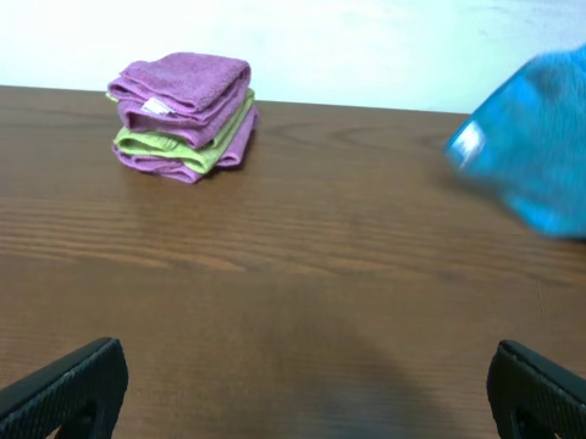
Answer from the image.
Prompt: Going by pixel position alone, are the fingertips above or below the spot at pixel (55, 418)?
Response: above

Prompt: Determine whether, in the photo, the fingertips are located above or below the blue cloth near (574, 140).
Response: below

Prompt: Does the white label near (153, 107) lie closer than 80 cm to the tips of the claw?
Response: yes

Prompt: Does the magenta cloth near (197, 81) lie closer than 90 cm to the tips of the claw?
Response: yes

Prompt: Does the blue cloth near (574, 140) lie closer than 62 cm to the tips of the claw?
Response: yes

